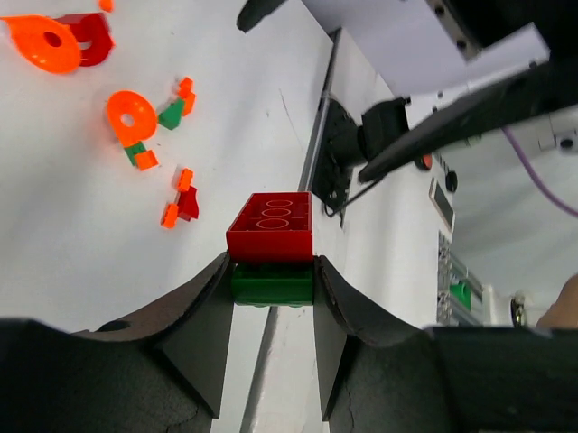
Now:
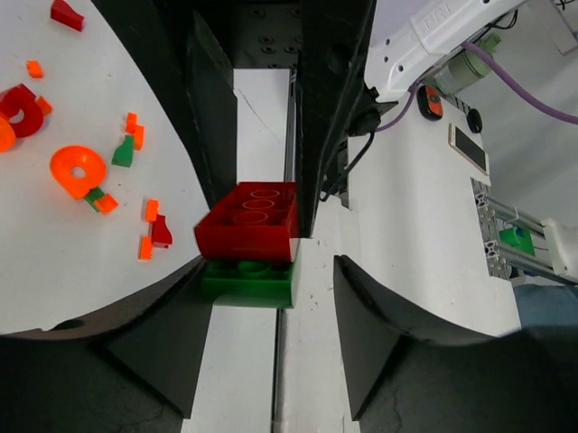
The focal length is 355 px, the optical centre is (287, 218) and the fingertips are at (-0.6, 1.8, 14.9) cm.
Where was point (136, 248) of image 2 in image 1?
[161, 213]
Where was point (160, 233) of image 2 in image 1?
[189, 205]
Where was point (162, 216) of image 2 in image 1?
[194, 188]
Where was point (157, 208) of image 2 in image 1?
[191, 179]
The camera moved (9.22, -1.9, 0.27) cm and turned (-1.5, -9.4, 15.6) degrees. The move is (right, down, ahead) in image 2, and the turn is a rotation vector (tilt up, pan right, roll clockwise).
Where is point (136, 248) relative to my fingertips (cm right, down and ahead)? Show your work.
Match in image 1: (161, 213)
Lens distortion: small
Without the rotation = (161, 213) rotated by (1.5, 9.4, -15.6) degrees = (225, 229)
Disparity in x = 225 - 136 = 89 px
Pixels from centre = 225 - 287 = -62 px
Depth = (focal length * move right - pixels from centre * move ahead) / disparity = (355 * 9.22 - (-62) * 0.27) / 89 = (3273.1 - (-16.74)) / 89 = 3289.84 / 89 = 37.0 cm
Right of the camera ~ -15.9 cm
Down from the camera ~ 3.1 cm
Offset = (right, down, depth) - fingertips = (-15.9, 3.1, 37.0) - (-0.6, 1.8, 14.9) = (-15.3, 1.3, 22.1) cm
Is that point where the fingertips would close? no
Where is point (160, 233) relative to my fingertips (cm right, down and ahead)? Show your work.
Match in image 1: (189, 205)
Lens distortion: small
Without the rotation = (189, 205) rotated by (1.5, 9.4, -15.6) degrees = (248, 215)
Disparity in x = 248 - 160 = 88 px
Pixels from centre = 248 - 287 = -39 px
Depth = (focal length * move right - pixels from centre * move ahead) / disparity = (355 * 9.22 - (-39) * 0.27) / 88 = (3273.1 - (-10.53)) / 88 = 3283.63 / 88 = 37.3 cm
Right of the camera ~ -13.5 cm
Down from the camera ~ 1.5 cm
Offset = (right, down, depth) - fingertips = (-13.5, 1.5, 37.3) - (-0.6, 1.8, 14.9) = (-12.9, -0.3, 22.4) cm
Is that point where the fingertips would close? no
